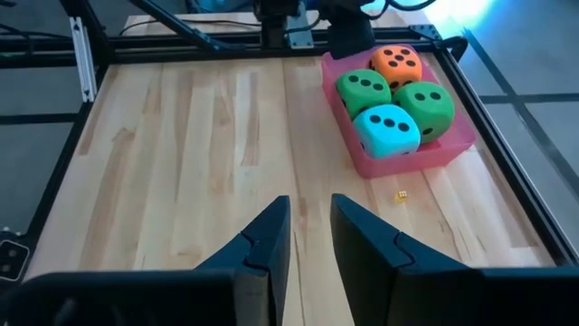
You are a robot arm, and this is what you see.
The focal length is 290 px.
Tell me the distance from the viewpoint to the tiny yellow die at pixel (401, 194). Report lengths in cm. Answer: The camera is 45.9 centimetres from the tiny yellow die at pixel (401, 194).
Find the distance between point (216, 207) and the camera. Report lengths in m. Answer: 0.447 metres.
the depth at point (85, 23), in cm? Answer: Maybe 54.9 centimetres.
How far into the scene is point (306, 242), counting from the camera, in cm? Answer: Around 42.1 centimetres.
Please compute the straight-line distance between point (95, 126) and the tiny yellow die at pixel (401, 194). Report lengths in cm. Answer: The distance is about 54.3 centimetres.
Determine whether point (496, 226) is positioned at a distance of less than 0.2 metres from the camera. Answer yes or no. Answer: No
